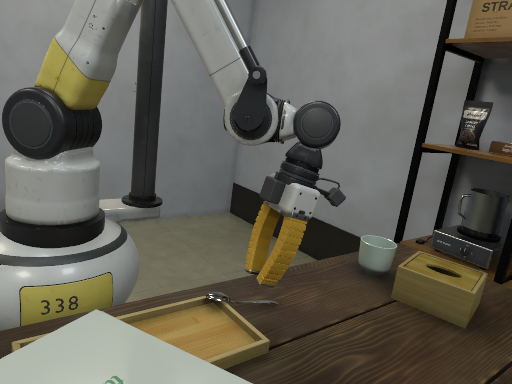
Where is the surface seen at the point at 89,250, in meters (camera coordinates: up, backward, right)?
(-0.104, -0.695, -0.296)

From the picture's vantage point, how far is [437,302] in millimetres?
727

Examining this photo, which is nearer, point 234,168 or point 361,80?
point 361,80

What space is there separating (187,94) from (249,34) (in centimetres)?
78.9

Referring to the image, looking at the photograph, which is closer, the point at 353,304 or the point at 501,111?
the point at 353,304

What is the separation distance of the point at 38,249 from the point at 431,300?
27.84 inches

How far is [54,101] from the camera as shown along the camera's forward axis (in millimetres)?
625

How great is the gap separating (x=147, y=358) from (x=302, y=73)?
2.92 metres

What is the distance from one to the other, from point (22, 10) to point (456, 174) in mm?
2711

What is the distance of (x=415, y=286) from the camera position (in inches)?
29.52

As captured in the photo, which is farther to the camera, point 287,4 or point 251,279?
point 287,4

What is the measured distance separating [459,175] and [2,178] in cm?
277.9

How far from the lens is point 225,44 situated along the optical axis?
22.95 inches

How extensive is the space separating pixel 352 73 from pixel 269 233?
218.7cm

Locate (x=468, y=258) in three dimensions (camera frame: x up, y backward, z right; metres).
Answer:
(-0.287, -1.684, 0.916)

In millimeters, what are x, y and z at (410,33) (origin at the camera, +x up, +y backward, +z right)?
(912, -2246, 889)

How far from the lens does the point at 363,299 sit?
763mm

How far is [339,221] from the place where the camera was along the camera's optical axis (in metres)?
2.72

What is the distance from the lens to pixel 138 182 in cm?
85.1

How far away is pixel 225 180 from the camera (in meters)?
3.65

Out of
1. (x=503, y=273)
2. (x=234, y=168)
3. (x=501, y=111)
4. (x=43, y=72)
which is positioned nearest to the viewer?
(x=43, y=72)

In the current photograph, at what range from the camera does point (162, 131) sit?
10.306 feet

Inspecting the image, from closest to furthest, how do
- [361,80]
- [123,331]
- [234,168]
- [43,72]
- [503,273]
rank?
[123,331] < [43,72] < [503,273] < [361,80] < [234,168]
